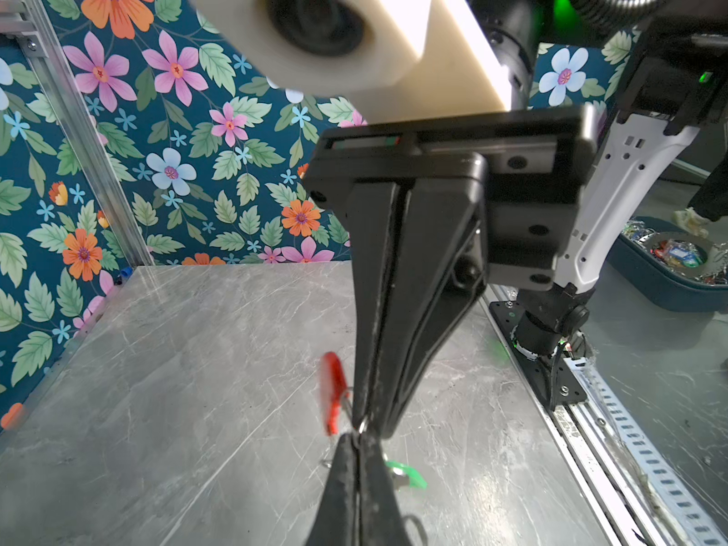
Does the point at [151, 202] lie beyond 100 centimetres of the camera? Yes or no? No.
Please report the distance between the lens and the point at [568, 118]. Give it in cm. Around 8.1 centimetres.
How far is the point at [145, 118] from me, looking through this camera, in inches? Around 21.3 inches.
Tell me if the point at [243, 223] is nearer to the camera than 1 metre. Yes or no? Yes.
